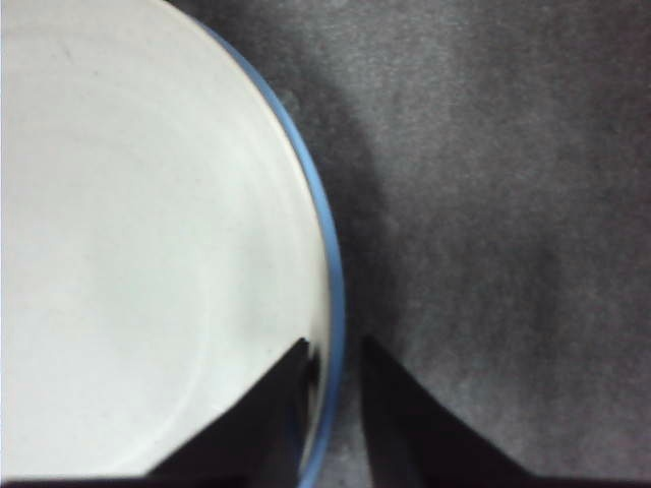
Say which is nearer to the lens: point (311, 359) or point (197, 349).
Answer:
Point (311, 359)
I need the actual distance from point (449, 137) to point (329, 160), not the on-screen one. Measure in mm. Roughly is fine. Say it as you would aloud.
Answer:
Thirty-seven millimetres
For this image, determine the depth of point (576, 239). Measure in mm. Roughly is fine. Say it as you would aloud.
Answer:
One hundred twenty-six millimetres
